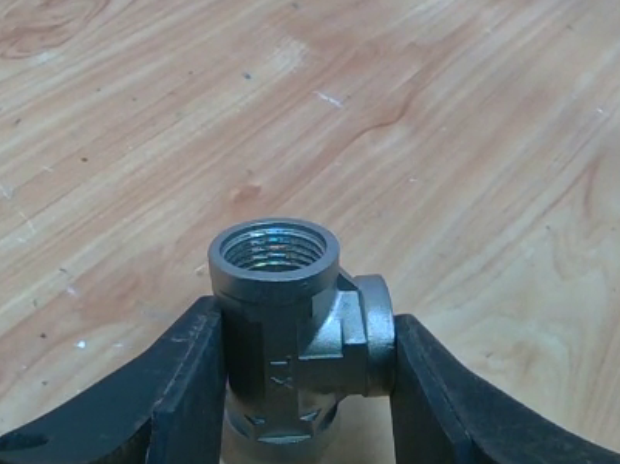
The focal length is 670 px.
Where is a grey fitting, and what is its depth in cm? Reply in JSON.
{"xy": [308, 316], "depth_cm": 12.6}
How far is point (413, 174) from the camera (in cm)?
21.1
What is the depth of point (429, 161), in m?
0.215
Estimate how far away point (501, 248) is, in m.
0.197
